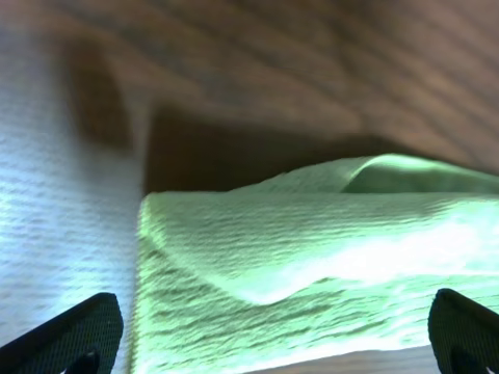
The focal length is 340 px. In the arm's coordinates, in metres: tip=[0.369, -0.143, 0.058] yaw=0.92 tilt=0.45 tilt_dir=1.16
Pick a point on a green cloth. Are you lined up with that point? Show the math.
Green cloth: at (297, 264)
Spot straight below the gripper: (230, 255)
Error right in the image ≈ 0.027 m
Error up in the image ≈ -0.011 m
Image right, in the arm's axes = (cos(yaw), sin(yaw)) = (cos(0.92), sin(0.92)) = (0.606, 0.796)
Image up, in the arm's axes = (-sin(yaw), cos(yaw)) = (-0.796, 0.606)
Move = error right · image right + error up · image up = 0.027 · (0.606, 0.796) + (-0.011) · (-0.796, 0.606) = (0.025, 0.015) m
Target = tip + move = (0.369, -0.143) + (0.025, 0.015) = (0.394, -0.128) m
Length of the move = √(0.025² + 0.015²) = 0.029 m
Lined up (within 0.02 m)? 0.029 ≥ 0.02, so no
